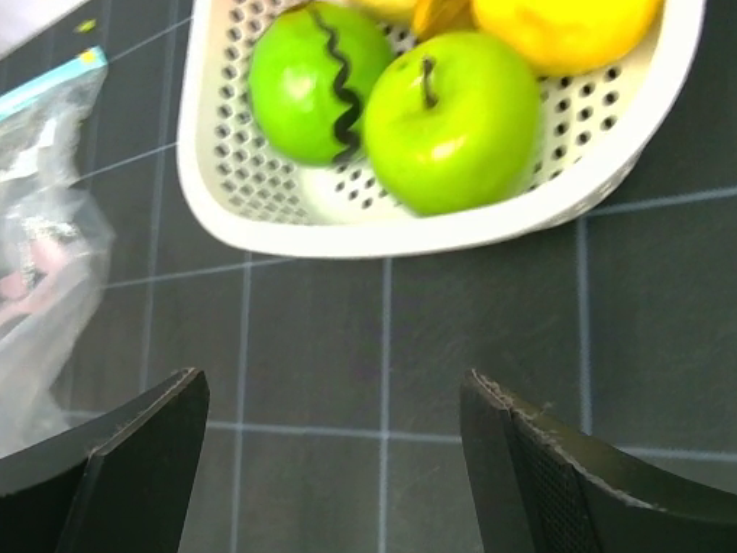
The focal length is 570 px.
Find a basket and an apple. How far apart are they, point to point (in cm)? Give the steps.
Basket: pixel (267, 204), depth ≈ 31.8 cm
Apple: pixel (452, 113), depth ≈ 22.7 cm
Difference across the image ≈ 8.8 cm
Depth difference = 31.8 - 22.7 = 9.1 cm
Distance = √(difference across the image² + depth difference²) = √(8.8² + 9.1²) = 12.7 cm
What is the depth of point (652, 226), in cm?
24.6
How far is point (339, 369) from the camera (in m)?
0.330
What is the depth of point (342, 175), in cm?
33.9
